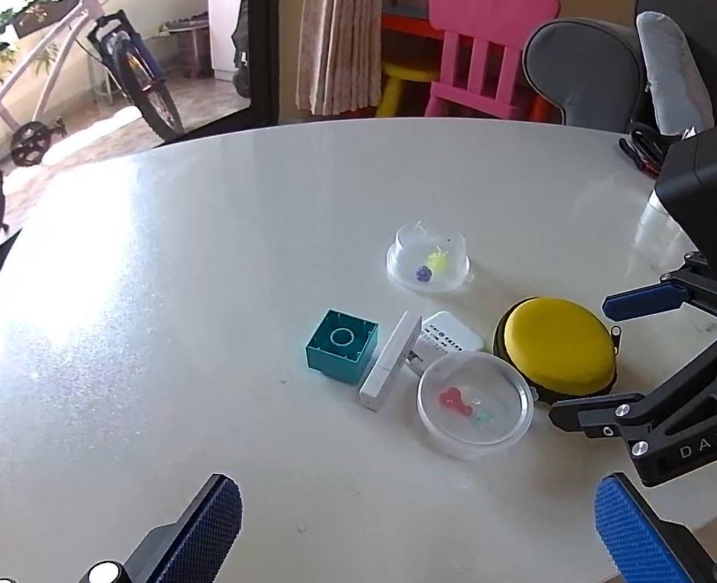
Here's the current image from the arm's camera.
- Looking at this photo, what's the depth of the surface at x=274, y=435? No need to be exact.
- 9 in, roughly.
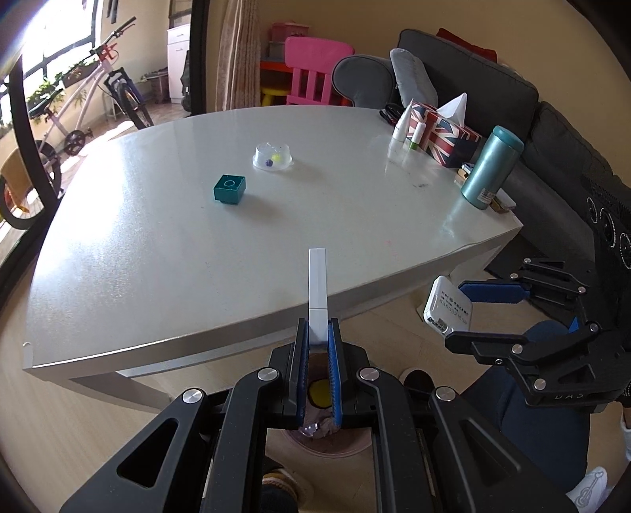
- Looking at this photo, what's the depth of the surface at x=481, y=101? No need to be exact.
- 32 in, roughly.
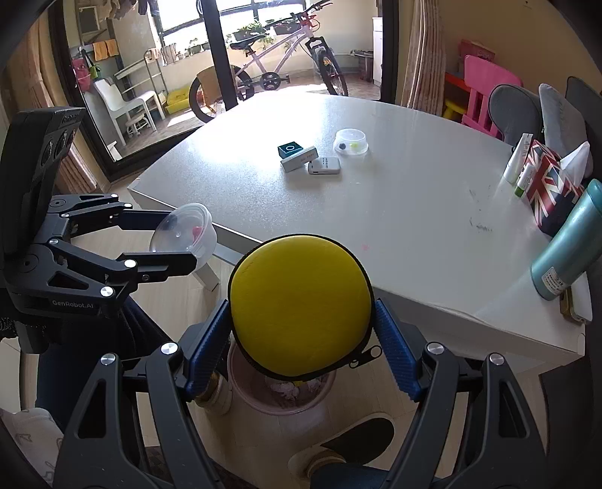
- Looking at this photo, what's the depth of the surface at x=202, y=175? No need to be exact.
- 15 in, roughly.
